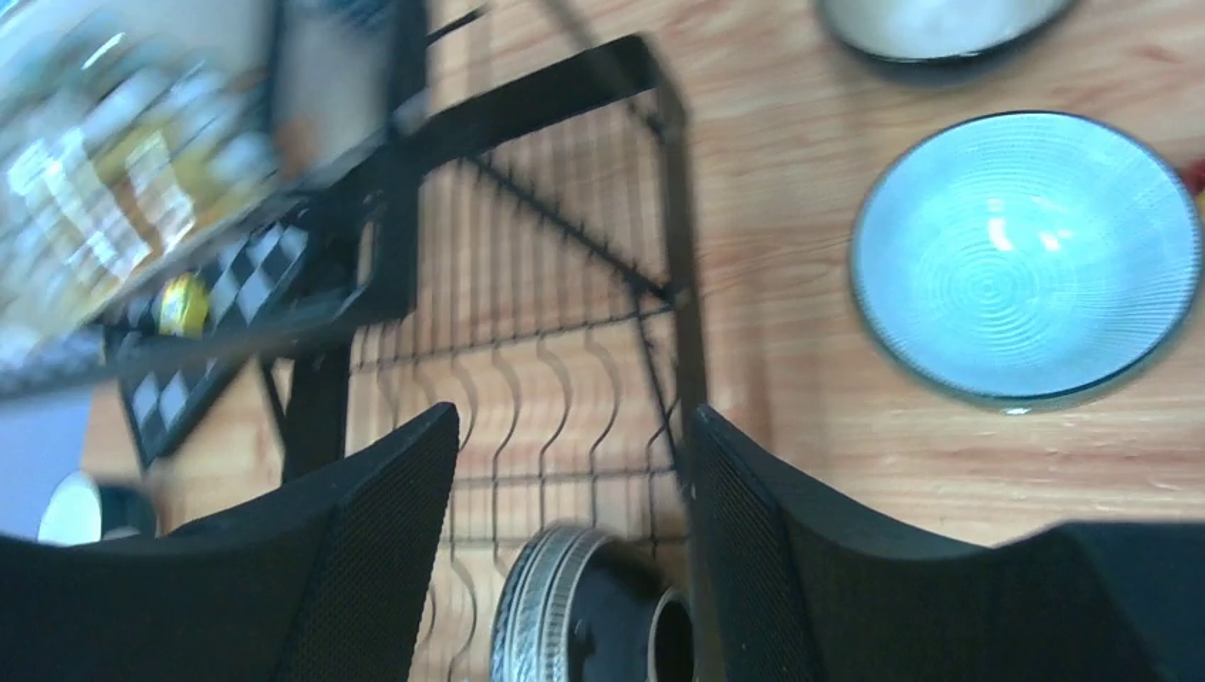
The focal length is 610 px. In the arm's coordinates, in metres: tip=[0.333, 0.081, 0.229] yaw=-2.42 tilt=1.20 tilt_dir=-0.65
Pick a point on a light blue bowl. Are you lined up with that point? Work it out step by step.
Light blue bowl: at (1026, 252)
Going straight down, the gripper lands at: (772, 472)
Offset right in the picture: about 0.126 m
Offset up in the picture: about 0.087 m
Picture right, in the arm's axes = (cos(yaw), sin(yaw)) = (cos(-2.42), sin(-2.42)) = (-0.751, -0.661)
Picture up, in the arm's axes = (-sin(yaw), cos(yaw)) = (0.661, -0.751)
Move = offset right * picture right + offset up * picture up = 0.126 * (-0.751, -0.661) + 0.087 * (0.661, -0.751) = (-0.037, -0.149) m
Target = tip + move = (0.333, 0.081) + (-0.037, -0.149) = (0.296, -0.068) m
Length of the move = sqrt((-0.037)^2 + (-0.149)^2) = 0.154 m
Lined up (within 0.02 m)? 0.154 >= 0.02, so no
